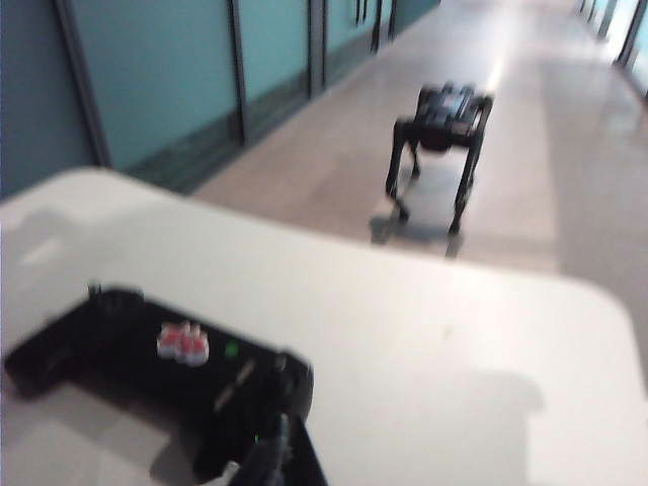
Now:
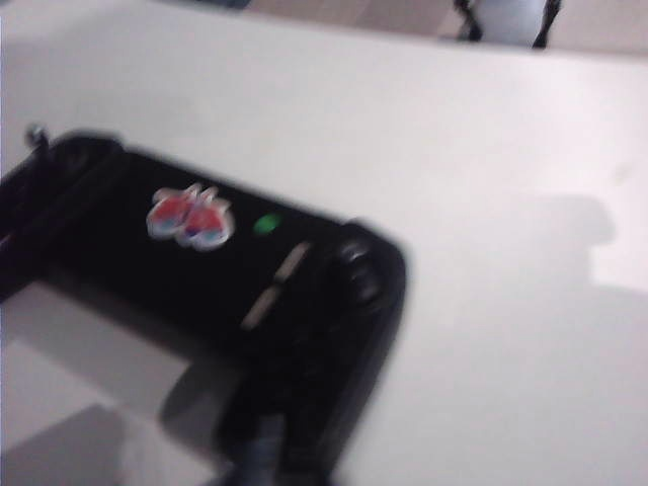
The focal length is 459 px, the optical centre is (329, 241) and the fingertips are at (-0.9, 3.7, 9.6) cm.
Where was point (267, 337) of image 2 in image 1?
[227, 414]
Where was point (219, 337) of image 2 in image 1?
[198, 414]
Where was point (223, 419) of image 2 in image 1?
[192, 469]
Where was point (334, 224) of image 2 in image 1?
[273, 353]
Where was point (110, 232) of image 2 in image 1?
[132, 350]
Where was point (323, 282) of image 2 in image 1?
[262, 383]
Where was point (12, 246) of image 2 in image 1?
[68, 353]
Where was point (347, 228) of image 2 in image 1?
[280, 355]
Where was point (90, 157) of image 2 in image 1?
[123, 304]
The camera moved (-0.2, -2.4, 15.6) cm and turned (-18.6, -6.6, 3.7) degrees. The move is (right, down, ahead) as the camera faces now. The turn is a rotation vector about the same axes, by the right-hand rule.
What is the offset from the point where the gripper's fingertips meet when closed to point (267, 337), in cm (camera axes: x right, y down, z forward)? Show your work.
Match in image 1: (227, 414)
Lens distortion: small
With the camera's turn undone = (227, 414) rotated by (18.6, 6.6, -3.7) degrees = (292, 260)
Disparity in y = 260 - 337 = -77 px
Pixels from centre = 260 - 241 = 19 px
Depth = (focal length × move down - pixels from centre × move ahead) / disparity = (459 × (-2.4) - 19 × 15.6) / (-77) = (-1101.6 - 296.4) / (-77) = -1398 / (-77) = 18.2 cm
Right of the camera = (x - centre x) × depth / focal length = (267 - 329) × 18.2 / 459 = -2.5 cm
Down from the camera = (y - centre y) × depth / focal length = (337 - 241) × 18.2 / 459 = 3.8 cm
From the fingertips = (right, down, depth) - fingertips = (-2.5, 3.8, 18.2) - (-0.9, 3.7, 9.6) = (-1.6, 0.1, 8.6) cm
If I closed now, would that point be between the fingertips? no
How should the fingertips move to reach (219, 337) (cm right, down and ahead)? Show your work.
Match in image 1: (198, 414)
Lens distortion: small
With the camera's turn undone = (198, 414) rotated by (18.6, 6.6, -3.7) degrees = (266, 261)
Disparity in y = 261 - 337 = -76 px
Pixels from centre = 261 - 241 = 20 px
Depth = (focal length × move down - pixels from centre × move ahead) / disparity = (459 × (-2.4) - 20 × 15.6) / (-76) = (-1101.6 - 312) / (-76) = -1413.6 / (-76) = 18.6 cm
Right of the camera = (x - centre x) × depth / focal length = (219 - 329) × 18.6 / 459 = -4.5 cm
Down from the camera = (y - centre y) × depth / focal length = (337 - 241) × 18.6 / 459 = 3.9 cm
From the fingertips = (right, down, depth) - fingertips = (-4.5, 3.9, 18.6) - (-0.9, 3.7, 9.6) = (-3.6, 0.2, 9.0) cm
If I closed now, would that point be between the fingertips? no
